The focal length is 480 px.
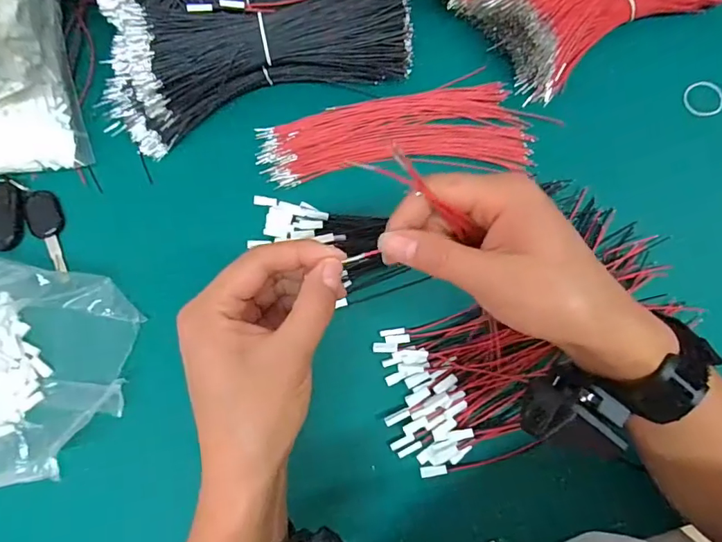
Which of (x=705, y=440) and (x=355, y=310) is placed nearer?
(x=705, y=440)

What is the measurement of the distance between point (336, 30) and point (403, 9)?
0.185ft

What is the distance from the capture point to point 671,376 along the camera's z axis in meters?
0.236

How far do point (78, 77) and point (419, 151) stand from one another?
0.323 metres

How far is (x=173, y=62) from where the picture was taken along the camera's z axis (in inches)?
14.49

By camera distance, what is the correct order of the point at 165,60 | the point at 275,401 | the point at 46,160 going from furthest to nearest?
1. the point at 46,160
2. the point at 165,60
3. the point at 275,401

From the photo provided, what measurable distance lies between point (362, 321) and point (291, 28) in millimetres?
243

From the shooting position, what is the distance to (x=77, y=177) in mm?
414

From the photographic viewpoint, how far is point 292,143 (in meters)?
0.425

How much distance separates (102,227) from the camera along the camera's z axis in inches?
16.35

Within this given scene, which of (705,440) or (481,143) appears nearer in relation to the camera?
(705,440)

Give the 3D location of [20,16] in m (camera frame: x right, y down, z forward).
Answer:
(-0.251, -0.187, 0.353)

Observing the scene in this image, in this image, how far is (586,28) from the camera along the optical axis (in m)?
0.408

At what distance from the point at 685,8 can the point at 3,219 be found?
0.634 meters

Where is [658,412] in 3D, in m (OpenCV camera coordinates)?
(0.156, 0.074, 0.251)

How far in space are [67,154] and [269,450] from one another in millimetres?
332

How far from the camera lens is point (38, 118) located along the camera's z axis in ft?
1.285

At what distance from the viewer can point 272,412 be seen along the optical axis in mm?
216

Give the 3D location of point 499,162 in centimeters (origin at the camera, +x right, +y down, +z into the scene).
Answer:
(12.1, -9.5, 41.8)

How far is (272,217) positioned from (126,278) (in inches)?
5.84

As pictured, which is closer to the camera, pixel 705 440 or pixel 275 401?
pixel 275 401

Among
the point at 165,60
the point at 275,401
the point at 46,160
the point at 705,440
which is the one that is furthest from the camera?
the point at 46,160

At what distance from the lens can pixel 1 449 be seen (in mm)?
309
